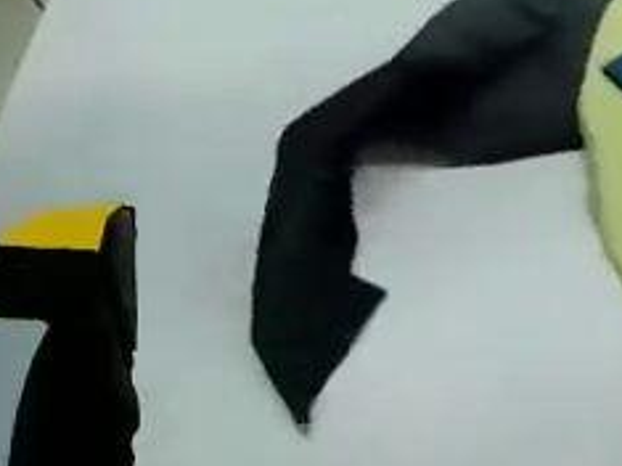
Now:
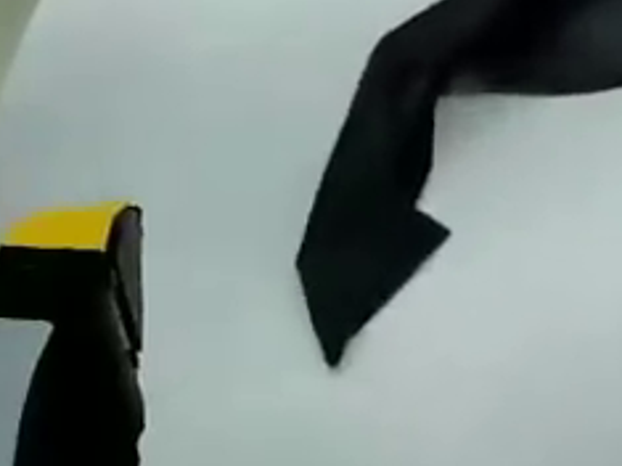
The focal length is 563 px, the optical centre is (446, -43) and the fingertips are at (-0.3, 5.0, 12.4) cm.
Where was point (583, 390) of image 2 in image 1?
[506, 445]
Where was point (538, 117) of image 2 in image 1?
[448, 188]
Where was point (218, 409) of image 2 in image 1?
[189, 458]
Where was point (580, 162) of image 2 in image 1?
[493, 232]
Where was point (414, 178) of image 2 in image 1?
[345, 242]
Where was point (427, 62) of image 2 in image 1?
[333, 137]
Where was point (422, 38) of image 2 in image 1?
[330, 116]
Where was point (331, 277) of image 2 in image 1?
[281, 337]
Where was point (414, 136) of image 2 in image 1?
[339, 204]
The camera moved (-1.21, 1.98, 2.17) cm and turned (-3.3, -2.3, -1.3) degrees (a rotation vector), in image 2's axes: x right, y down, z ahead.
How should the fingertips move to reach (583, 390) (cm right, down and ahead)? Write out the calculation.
Same point in image 1: (506, 445)
Lens distortion: too large to triangulate
Estimated depth ~ 16.3 cm
Right of the camera ~ 5.2 cm
Down from the camera ~ 16.5 cm
Offset = (right, down, depth) - fingertips = (5.2, 16.5, 16.3) - (-0.3, 5.0, 12.4) = (5.5, 11.5, 3.9) cm
Between the fingers? no
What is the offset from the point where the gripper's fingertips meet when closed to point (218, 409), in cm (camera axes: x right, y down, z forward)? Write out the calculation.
Same point in image 1: (189, 458)
Lens distortion: too large to triangulate
Estimated depth ~ 14.9 cm
Right of the camera ~ -8.7 cm
Down from the camera ~ 17.2 cm
Offset = (right, down, depth) - fingertips = (-8.7, 17.2, 14.9) - (-0.3, 5.0, 12.4) = (-8.4, 12.2, 2.5) cm
Between the fingers? no
